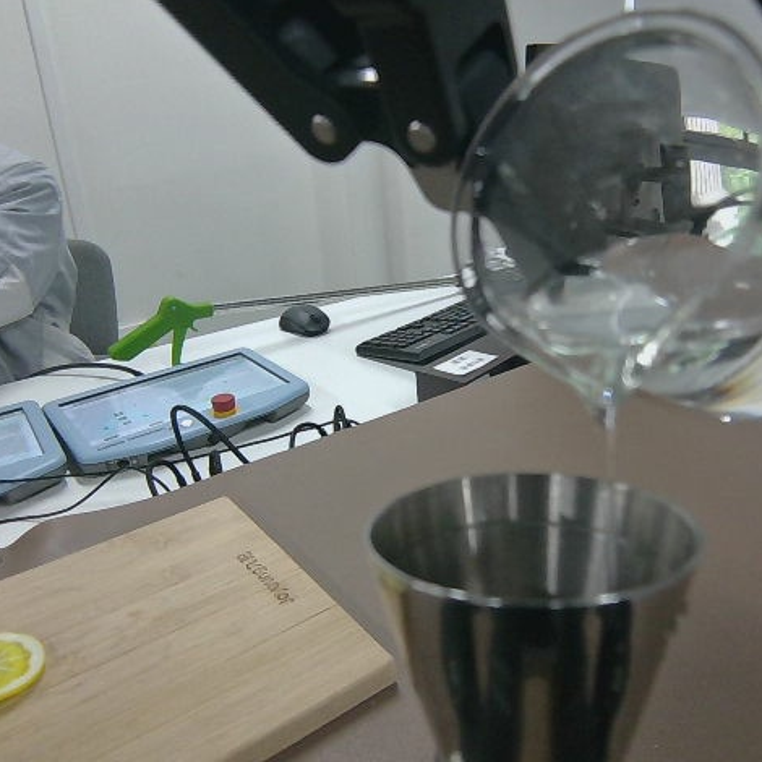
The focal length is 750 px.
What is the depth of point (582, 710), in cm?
10.2
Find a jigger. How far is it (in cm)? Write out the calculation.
Pixel: (519, 660)
Endpoints: (391, 617), (676, 617)
Apparent span = 676 − 391 = 285 px
Physical span ≈ 4.0 cm
Distance = focal length × physical span / apparent span = 750 × 4.0 / 285 = 10.5 cm
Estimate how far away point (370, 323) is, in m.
1.377
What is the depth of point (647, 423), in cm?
72.9
